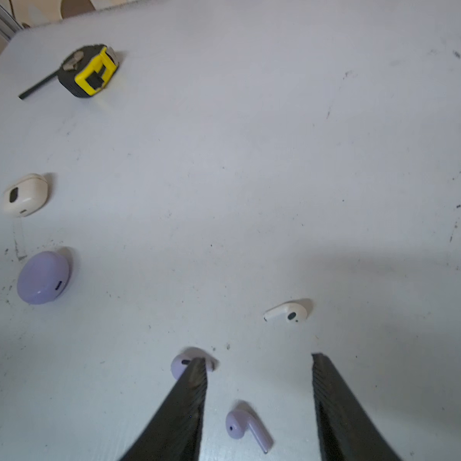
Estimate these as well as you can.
(1) What planar nudge makes the fingers point straight at the lilac earbud near (240, 420)? [centimetres]
Solution: Left 1.1 cm / down 9.7 cm
(2) Are my finger tips less than 4 cm off from the white earbud near (292, 311)? (yes/no)
Solution: No
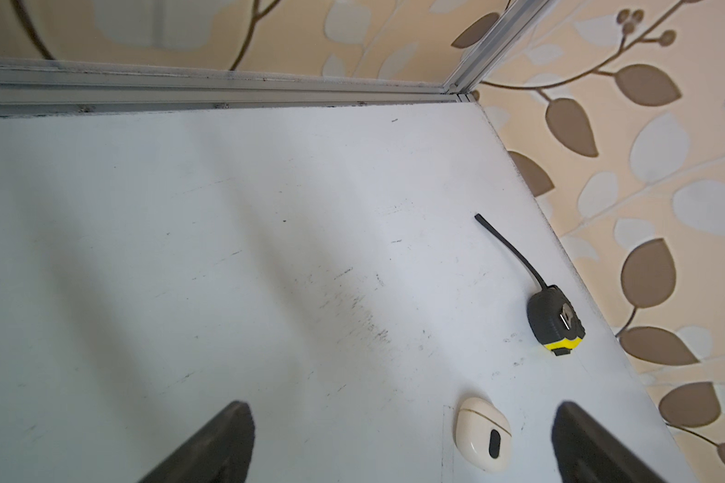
(3) What planar nudge makes the fingers point straight at the white charging case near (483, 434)? [centimetres]
Solution: Right 6.4 cm / down 15.1 cm
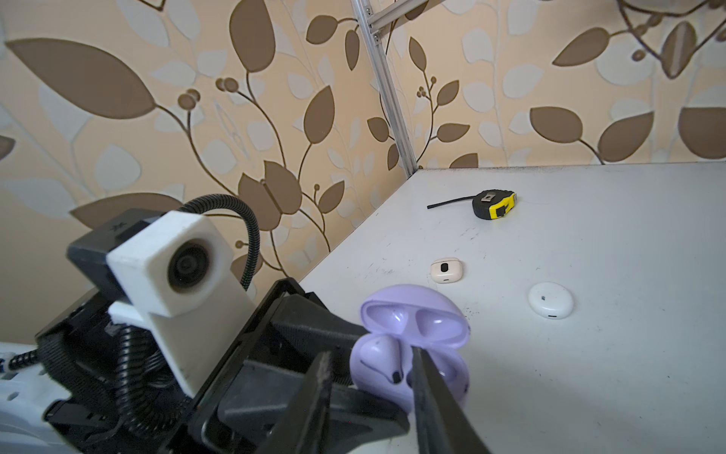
(4) What planar nudge makes the fingers point straight at the lilac charging case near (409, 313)? [centimetres]
Solution: Right 1.7 cm / up 0.8 cm
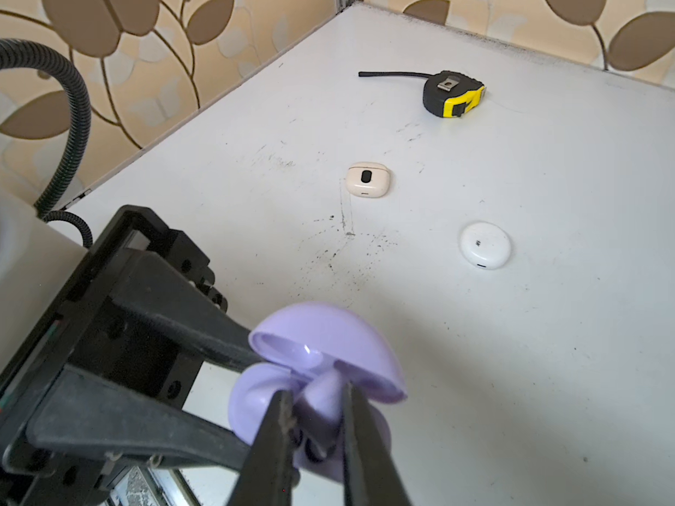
(5) What planar nudge makes the fingers point straight at the lilac earbud near (323, 349)? [centimetres]
Solution: Right 0.3 cm / up 1.0 cm
